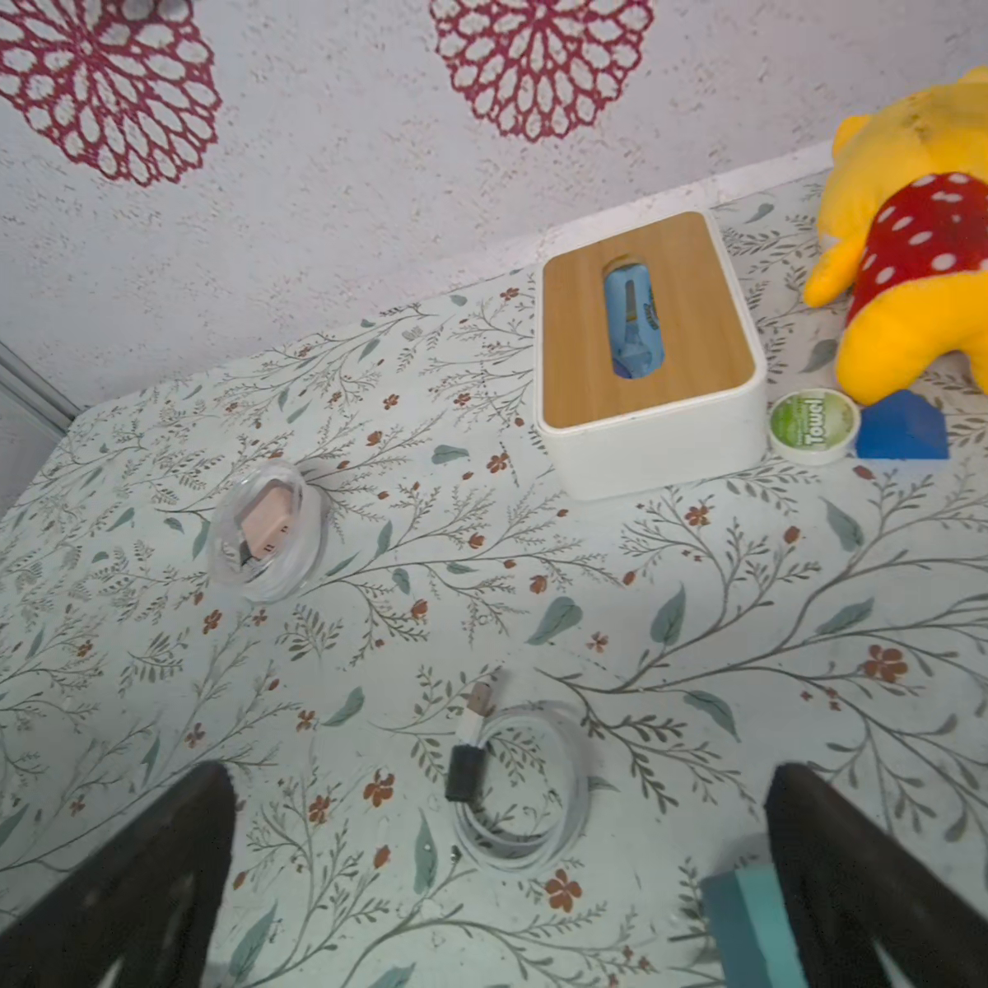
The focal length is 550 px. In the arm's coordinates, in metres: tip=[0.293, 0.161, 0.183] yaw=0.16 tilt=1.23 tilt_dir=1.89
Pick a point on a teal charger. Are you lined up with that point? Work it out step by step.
Teal charger: at (746, 924)
Spot straight below the gripper: (678, 923)
Offset right in the image ~ 0.026 m
Offset up in the image ~ -0.003 m
Image right, in the arm's axes = (cos(yaw), sin(yaw)) = (cos(0.16), sin(0.16)) = (0.987, 0.159)
Image up, in the arm's axes = (-sin(yaw), cos(yaw)) = (-0.159, 0.987)
Move = offset right * image right + offset up * image up = 0.026 * (0.987, 0.159) + (-0.003) * (-0.159, 0.987) = (0.026, 0.001) m
Target = tip + move = (0.293, 0.161) + (0.026, 0.001) = (0.319, 0.162) m
Length of the move = sqrt(0.026**2 + 0.001**2) = 0.026 m
Lined up (within 0.02 m)? 0.026 >= 0.02, so no
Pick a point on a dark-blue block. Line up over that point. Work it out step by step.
Dark-blue block: at (899, 429)
Spot straight below the gripper: (678, 923)
Offset right in the image ~ 0.152 m
Offset up in the image ~ 0.188 m
Image right, in the arm's axes = (cos(yaw), sin(yaw)) = (cos(0.16), sin(0.16)) = (0.987, 0.159)
Image up, in the arm's axes = (-sin(yaw), cos(yaw)) = (-0.159, 0.987)
Move = offset right * image right + offset up * image up = 0.152 * (0.987, 0.159) + 0.188 * (-0.159, 0.987) = (0.120, 0.210) m
Target = tip + move = (0.293, 0.161) + (0.120, 0.210) = (0.413, 0.371) m
Length of the move = sqrt(0.120**2 + 0.210**2) = 0.242 m
Lined up before the move (within 0.02 m)? 0.242 >= 0.02, so no
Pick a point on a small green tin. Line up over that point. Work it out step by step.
Small green tin: at (813, 426)
Spot straight below the gripper: (678, 923)
Offset right in the image ~ 0.116 m
Offset up in the image ~ 0.204 m
Image right, in the arm's axes = (cos(yaw), sin(yaw)) = (cos(0.16), sin(0.16)) = (0.987, 0.159)
Image up, in the arm's axes = (-sin(yaw), cos(yaw)) = (-0.159, 0.987)
Move = offset right * image right + offset up * image up = 0.116 * (0.987, 0.159) + 0.204 * (-0.159, 0.987) = (0.082, 0.220) m
Target = tip + move = (0.293, 0.161) + (0.082, 0.220) = (0.375, 0.381) m
Length of the move = sqrt(0.082**2 + 0.220**2) = 0.235 m
Lined up before the move (within 0.02 m)? 0.235 >= 0.02, so no
